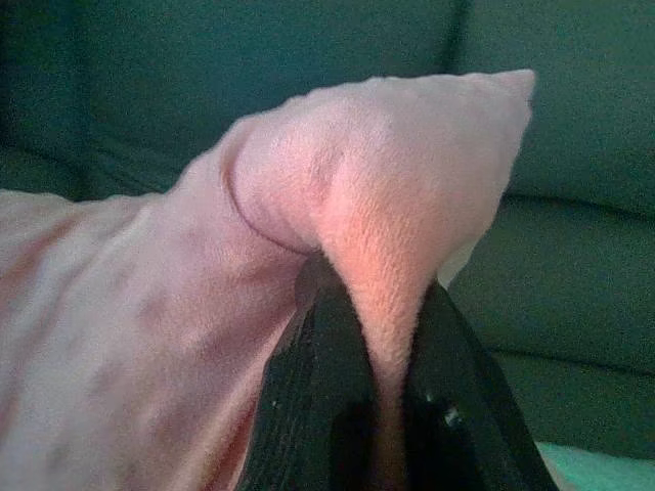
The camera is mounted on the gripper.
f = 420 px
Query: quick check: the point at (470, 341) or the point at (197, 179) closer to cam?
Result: point at (470, 341)
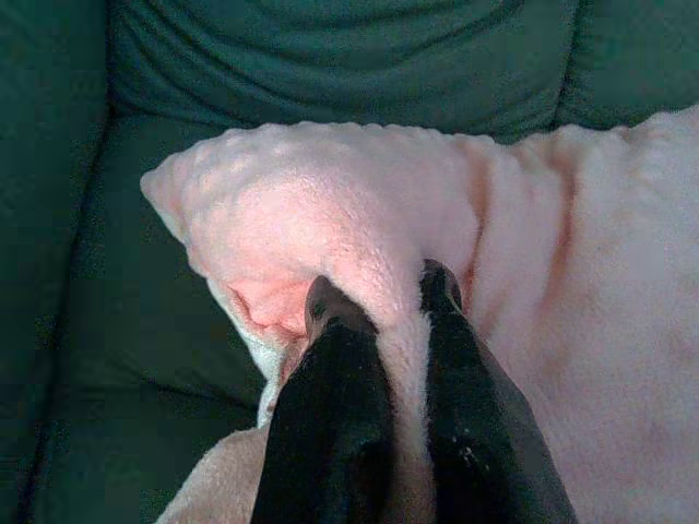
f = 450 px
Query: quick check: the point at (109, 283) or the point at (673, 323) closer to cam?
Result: point at (673, 323)
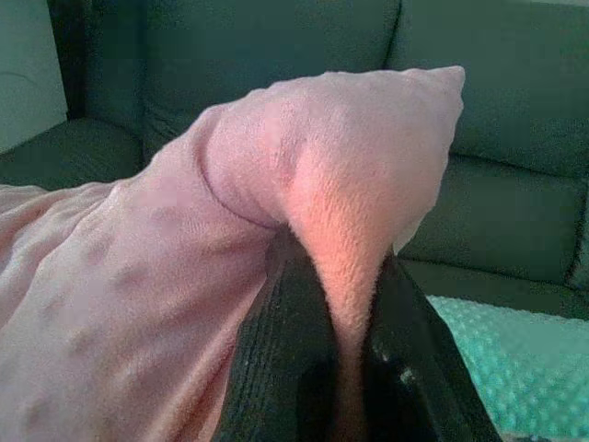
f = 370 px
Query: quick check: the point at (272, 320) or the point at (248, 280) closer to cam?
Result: point at (272, 320)
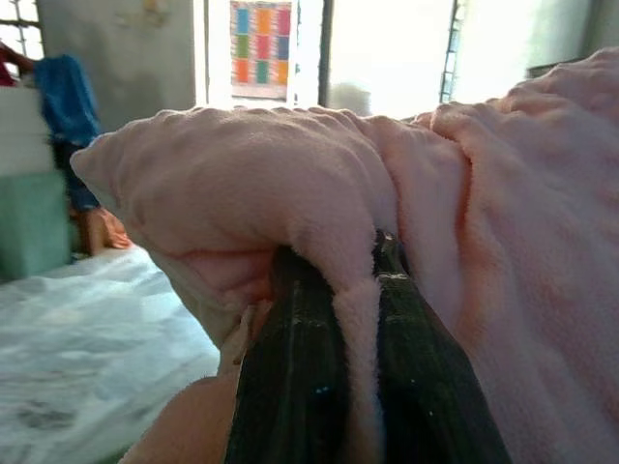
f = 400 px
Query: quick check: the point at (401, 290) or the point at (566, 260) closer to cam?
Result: point at (401, 290)
